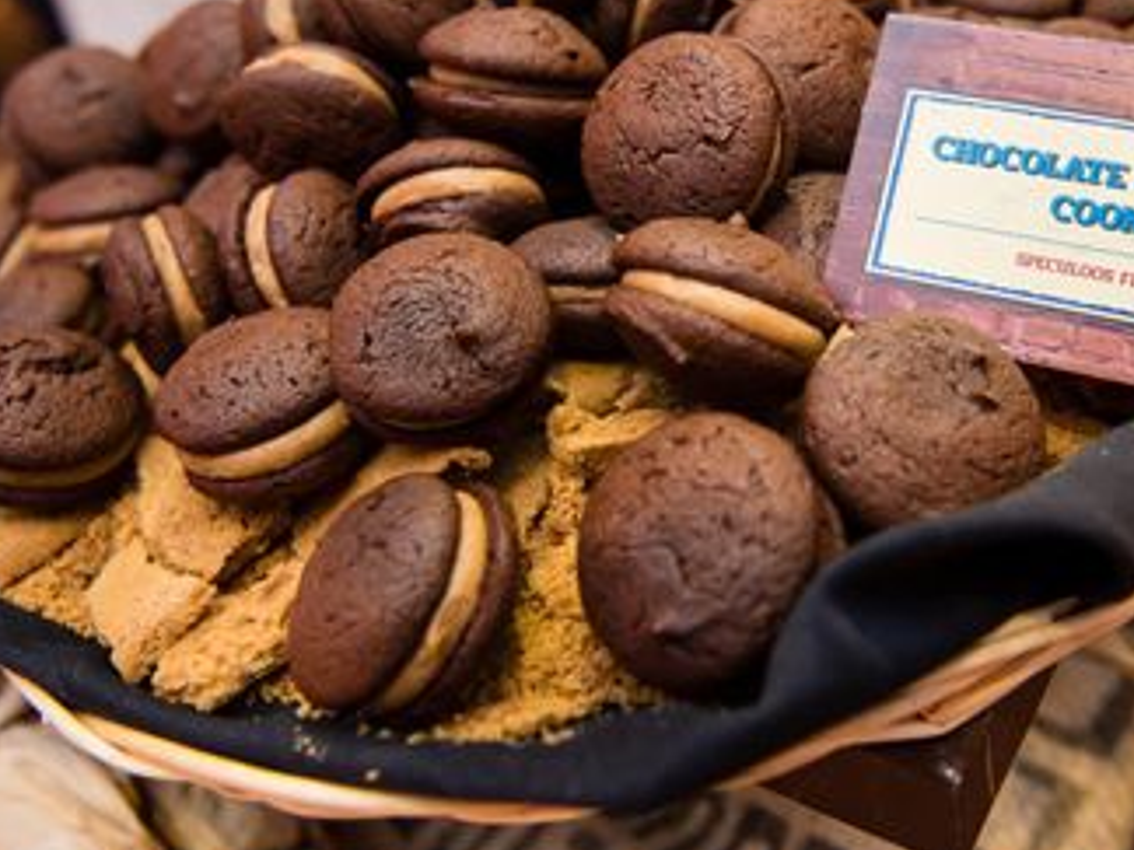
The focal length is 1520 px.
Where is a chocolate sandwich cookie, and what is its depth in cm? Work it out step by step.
Pixel: (698, 550)
Opposite edges: (652, 683), (743, 421)
Size in pixels = sqrt((743 - 652)**2 + (683 - 421)**2) = 277 px
Real size ~ 5.3 cm
Depth = focal length * real size / size in pixels = 1520 * 5.3 / 277 = 29.1 cm
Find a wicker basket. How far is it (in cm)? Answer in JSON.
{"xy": [866, 729], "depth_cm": 28.0}
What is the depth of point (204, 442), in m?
0.33
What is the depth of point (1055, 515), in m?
0.27
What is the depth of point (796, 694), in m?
0.27
